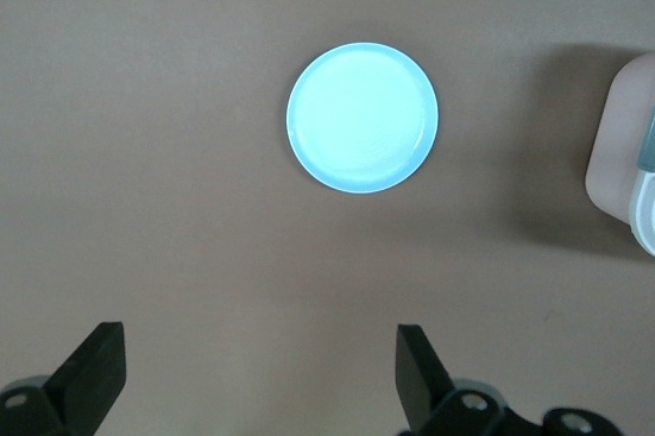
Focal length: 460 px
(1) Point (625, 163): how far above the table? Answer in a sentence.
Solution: Its height is 9.3 centimeters.
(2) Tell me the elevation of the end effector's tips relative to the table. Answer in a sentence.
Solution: The drop is 44.8 centimeters.
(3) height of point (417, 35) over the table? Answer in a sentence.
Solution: It's 0.0 centimeters up.
